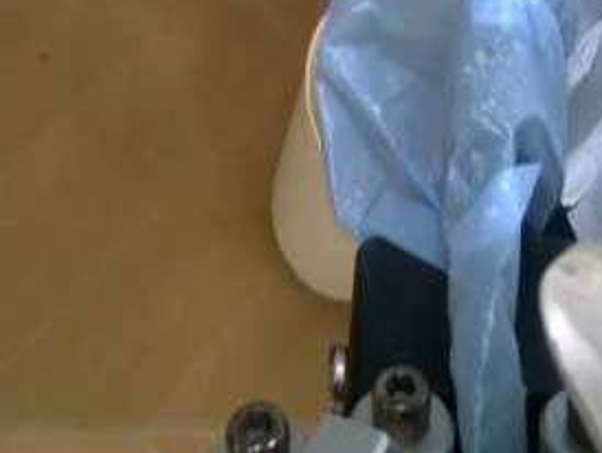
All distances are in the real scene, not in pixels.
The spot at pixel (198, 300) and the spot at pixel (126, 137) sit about 18.0 cm from each other.
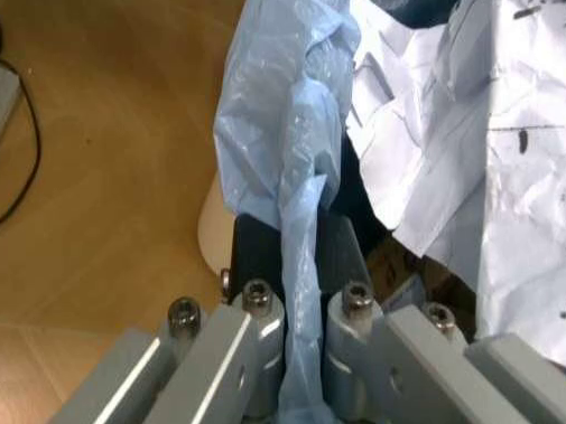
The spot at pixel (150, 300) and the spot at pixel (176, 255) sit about 10.3 cm from each other.
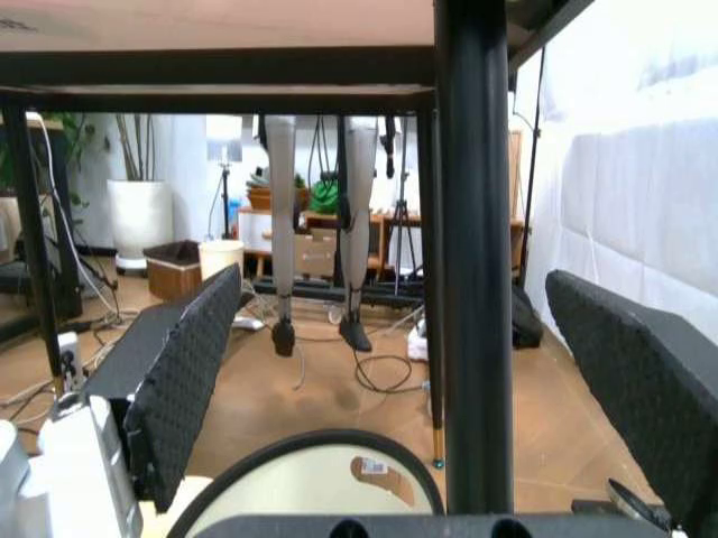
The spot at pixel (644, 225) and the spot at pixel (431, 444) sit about 80.3 cm from each other.
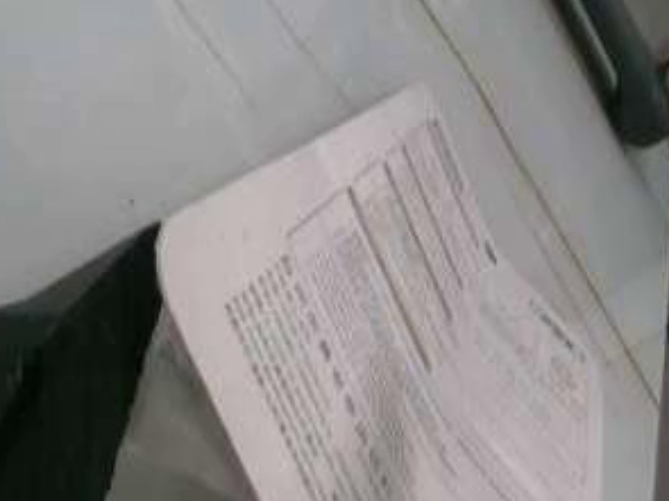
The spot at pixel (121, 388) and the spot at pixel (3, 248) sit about 3.6 cm from each other.
